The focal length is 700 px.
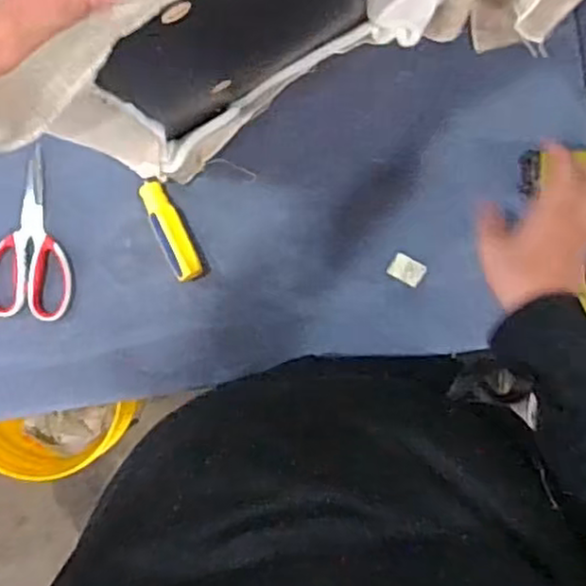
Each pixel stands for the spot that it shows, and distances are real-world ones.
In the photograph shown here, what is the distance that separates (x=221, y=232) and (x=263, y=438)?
0.348m

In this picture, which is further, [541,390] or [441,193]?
[441,193]

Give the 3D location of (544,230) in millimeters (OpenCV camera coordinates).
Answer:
(209, -52, 581)

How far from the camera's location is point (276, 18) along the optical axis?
0.665 m

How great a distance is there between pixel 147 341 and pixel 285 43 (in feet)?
1.155

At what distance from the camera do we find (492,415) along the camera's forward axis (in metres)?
0.521

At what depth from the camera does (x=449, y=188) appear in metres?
0.729

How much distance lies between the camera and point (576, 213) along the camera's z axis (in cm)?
58.5

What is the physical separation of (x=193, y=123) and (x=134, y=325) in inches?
9.20

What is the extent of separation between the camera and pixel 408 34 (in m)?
0.671

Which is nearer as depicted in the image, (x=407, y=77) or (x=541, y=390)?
(x=541, y=390)

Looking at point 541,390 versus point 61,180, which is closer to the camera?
point 541,390

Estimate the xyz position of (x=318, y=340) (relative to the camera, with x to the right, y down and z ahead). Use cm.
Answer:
(2.7, 5.2, 75.7)

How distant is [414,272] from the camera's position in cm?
74.1

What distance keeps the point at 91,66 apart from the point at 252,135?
42.6 centimetres

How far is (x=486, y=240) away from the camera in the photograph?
0.600 metres

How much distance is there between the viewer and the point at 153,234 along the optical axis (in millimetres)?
753

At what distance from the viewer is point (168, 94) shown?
68.1 centimetres

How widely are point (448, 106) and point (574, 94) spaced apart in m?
0.127

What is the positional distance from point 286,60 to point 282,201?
14.7 centimetres

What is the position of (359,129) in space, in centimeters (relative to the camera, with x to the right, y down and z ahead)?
(7.2, -17.6, 74.6)
